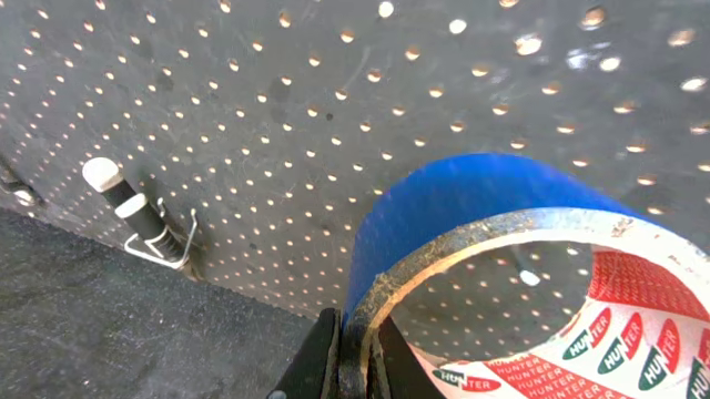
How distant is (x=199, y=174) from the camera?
0.754 ft

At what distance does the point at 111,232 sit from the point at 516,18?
0.373 meters

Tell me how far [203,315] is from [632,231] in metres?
0.348

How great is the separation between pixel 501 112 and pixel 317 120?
0.081m

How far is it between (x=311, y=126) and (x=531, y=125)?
3.81 inches

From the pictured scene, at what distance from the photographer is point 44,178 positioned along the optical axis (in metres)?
0.305

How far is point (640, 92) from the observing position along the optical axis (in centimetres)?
12.6

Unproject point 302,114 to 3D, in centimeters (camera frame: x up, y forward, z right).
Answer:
(4.2, 17.2, -2.4)

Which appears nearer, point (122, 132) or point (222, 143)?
point (222, 143)

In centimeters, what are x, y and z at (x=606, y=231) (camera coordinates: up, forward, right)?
(-0.5, 6.7, 4.7)

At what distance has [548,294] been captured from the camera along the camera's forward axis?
0.205 metres

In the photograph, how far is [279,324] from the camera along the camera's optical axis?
1.116 feet

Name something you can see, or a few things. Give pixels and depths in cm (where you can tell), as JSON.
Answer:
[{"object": "blue tape roll", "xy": [488, 255]}, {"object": "pegboard", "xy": [334, 101], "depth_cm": 16.2}]

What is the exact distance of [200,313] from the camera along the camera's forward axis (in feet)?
1.117

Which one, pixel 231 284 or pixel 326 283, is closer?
pixel 326 283

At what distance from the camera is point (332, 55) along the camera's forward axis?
148mm

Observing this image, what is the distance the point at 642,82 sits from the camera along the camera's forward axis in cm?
12.3

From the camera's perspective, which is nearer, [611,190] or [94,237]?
[611,190]
